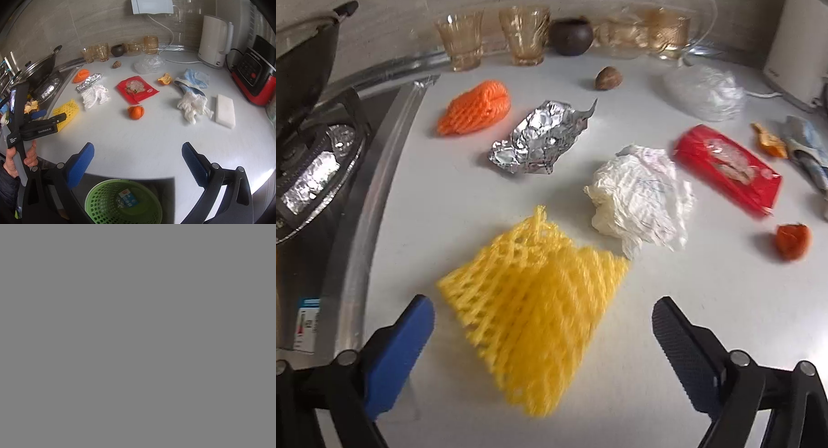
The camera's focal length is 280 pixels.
Q: How much farther from the camera is the red wrapper seen at <728, 168> than the surface at <665, 265>? Measure in meters.
A: 0.046 m.
Q: How much farther from the camera is the surface at <390, 109> than the surface at <510, 431>? Measure in meters.
A: 0.185 m.
Q: How much farther from the camera is the surface at <419, 158> than the surface at <552, 278>? Measure in meters.
A: 0.131 m.
Q: How much distance separates the camera from the surface at <349, 60>? Measure in meters.
A: 0.344 m.
Q: please estimate depth for the surface at <580, 18>
Measure in meters.
A: 0.376 m.
Q: Compute the norm of the vector from the surface at <349, 60> to the red wrapper seen at <728, 168>. Measure in meters.
A: 0.606 m.
